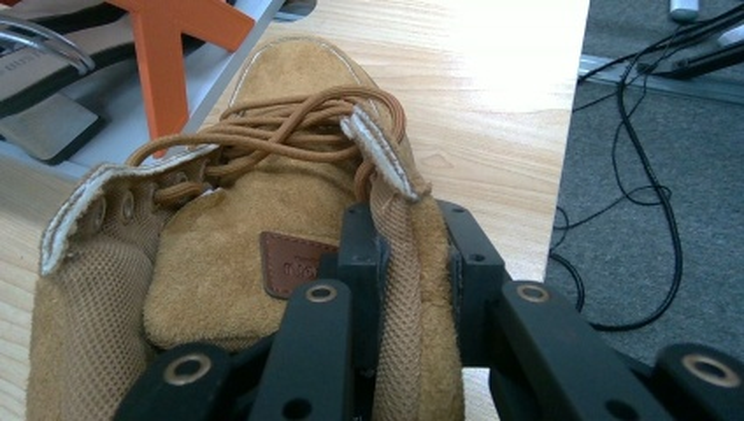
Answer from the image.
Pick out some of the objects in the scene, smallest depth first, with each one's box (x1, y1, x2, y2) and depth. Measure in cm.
orange plastic part: [109, 0, 254, 139], 23.2 cm
black cable: [577, 5, 744, 84], 109.7 cm

